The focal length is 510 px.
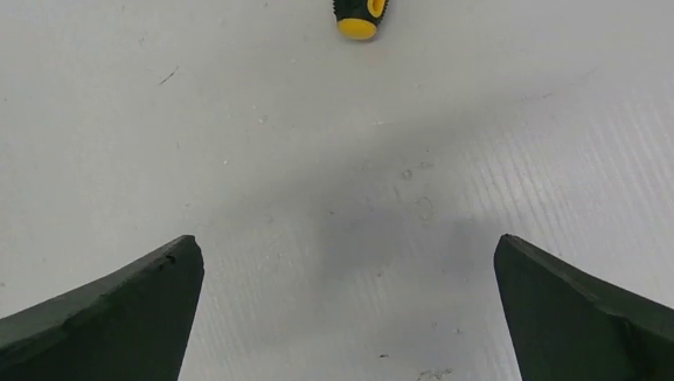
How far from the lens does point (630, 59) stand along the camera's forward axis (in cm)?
21.7

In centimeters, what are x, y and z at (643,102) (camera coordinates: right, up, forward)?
(13.4, 3.9, 21.5)

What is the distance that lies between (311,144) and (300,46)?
4.9cm

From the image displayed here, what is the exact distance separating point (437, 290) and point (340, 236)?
51 millimetres

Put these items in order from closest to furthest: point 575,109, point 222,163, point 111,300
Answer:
point 111,300 < point 575,109 < point 222,163

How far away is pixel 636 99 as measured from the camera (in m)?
0.216

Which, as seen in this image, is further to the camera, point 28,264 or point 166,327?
point 28,264

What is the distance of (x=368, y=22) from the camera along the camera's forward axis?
8.63 inches

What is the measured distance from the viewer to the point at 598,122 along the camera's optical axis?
21.8 centimetres

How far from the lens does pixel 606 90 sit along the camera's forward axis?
0.218 meters

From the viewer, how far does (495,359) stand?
22.3cm

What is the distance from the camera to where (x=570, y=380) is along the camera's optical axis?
0.099 meters

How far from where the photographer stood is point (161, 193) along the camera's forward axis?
0.848 ft

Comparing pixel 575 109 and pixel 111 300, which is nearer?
pixel 111 300

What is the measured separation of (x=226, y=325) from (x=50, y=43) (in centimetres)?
17.8

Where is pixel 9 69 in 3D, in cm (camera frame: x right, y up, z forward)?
(-17.9, 6.6, 28.0)

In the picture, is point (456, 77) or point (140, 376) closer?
point (140, 376)

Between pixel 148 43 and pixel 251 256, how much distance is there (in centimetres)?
12.3

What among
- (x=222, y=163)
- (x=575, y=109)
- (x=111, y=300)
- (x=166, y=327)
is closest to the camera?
(x=111, y=300)

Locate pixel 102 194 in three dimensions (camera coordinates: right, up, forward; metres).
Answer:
(-0.122, -0.002, 0.265)

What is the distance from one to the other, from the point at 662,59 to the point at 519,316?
156 mm

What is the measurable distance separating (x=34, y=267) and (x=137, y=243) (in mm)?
61

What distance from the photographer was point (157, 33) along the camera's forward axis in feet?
0.862
